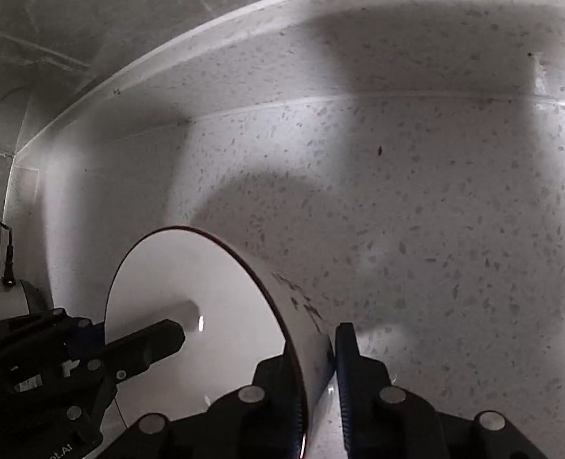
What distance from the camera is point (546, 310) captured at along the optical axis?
8.5cm

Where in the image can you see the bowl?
(188, 306)

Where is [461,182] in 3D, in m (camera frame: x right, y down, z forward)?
(0.066, -0.019, 0.108)

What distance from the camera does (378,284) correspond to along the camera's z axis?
4.82 inches

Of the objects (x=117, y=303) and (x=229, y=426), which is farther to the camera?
(x=117, y=303)

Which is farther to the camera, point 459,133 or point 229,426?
point 459,133

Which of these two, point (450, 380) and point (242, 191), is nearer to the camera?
point (450, 380)

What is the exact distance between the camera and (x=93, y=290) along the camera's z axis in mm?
256

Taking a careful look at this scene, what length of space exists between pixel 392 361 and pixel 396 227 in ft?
0.174

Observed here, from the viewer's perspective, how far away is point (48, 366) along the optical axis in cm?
12.1

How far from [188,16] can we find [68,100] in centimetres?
14.2

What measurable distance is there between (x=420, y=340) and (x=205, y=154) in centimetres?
15.1

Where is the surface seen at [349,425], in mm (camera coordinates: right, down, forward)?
(15, 46, 65)

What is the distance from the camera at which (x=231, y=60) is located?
0.123m

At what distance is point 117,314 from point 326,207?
0.108 m

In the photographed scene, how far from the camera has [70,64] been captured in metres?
0.138

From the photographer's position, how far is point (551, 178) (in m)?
0.088

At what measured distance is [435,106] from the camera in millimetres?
116
